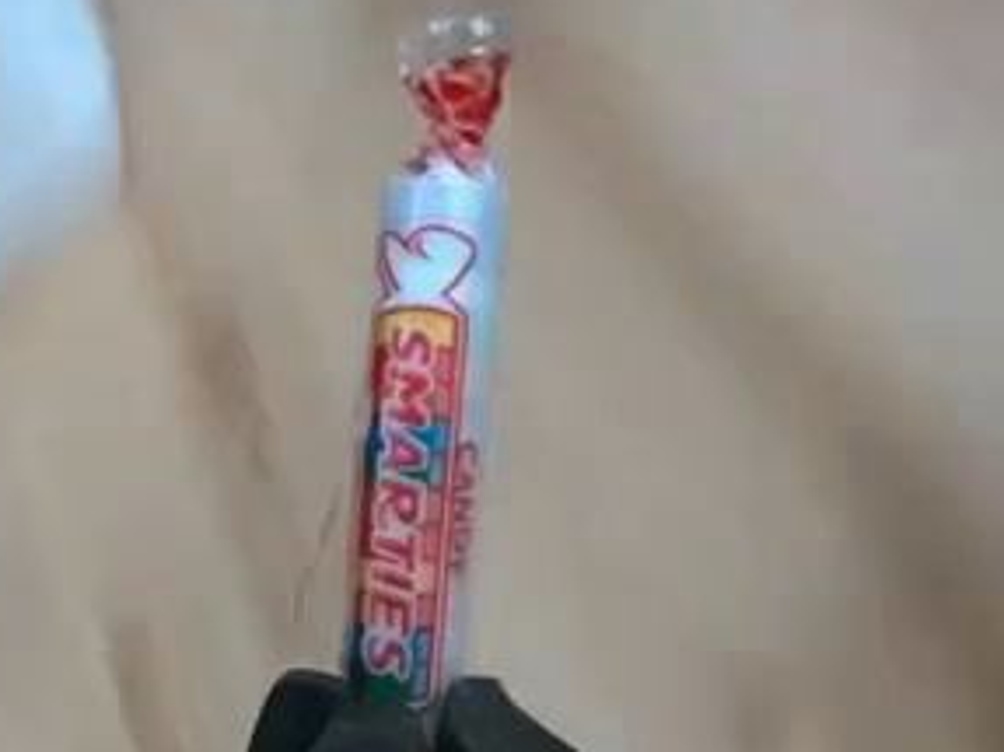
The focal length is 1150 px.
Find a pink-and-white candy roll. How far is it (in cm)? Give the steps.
Position in the image: (439, 260)
Edges: (373, 355), (491, 365)
Size in the image = sqrt((491 - 373)^2 + (365 - 355)^2) = 118 px
True size ≈ 1.1 cm
Distance from the camera = focal length * true size / size in the image = 1150 * 1.1 / 118 = 10.7 cm
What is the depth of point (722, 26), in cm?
25.2
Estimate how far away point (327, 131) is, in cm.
30.3
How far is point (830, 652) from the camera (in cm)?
20.2
